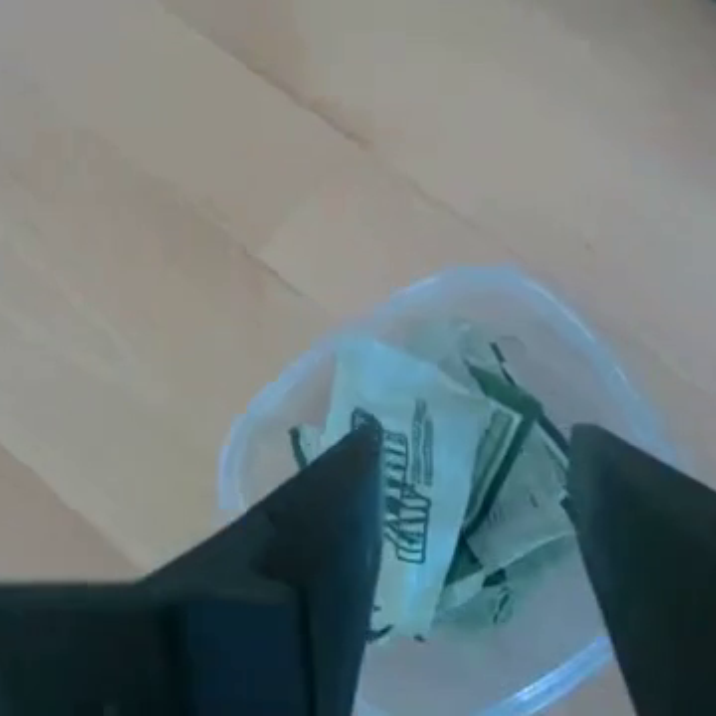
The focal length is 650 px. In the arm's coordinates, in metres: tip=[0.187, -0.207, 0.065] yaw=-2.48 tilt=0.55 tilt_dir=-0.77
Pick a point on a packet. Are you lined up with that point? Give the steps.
Packet: pixel (404, 494)
Where the gripper would land: (466, 466)
Gap right in the picture ~ -0.011 m
Gap up in the picture ~ -0.005 m
Picture right, in the arm's axes = (cos(yaw), sin(yaw)) = (cos(-2.48), sin(-2.48)) = (-0.789, -0.614)
Picture up, in the arm's axes = (-sin(yaw), cos(yaw)) = (0.614, -0.789)
Move = gap right * picture right + gap up * picture up = -0.011 * (-0.789, -0.614) + (-0.005) * (0.614, -0.789) = (0.006, 0.011) m
Target = tip + move = (0.187, -0.207) + (0.006, 0.011) = (0.193, -0.196) m
Length of the move = sqrt(0.006**2 + 0.011**2) = 0.013 m
Lined up (within 0.02 m)? 0.013 < 0.02, so yes
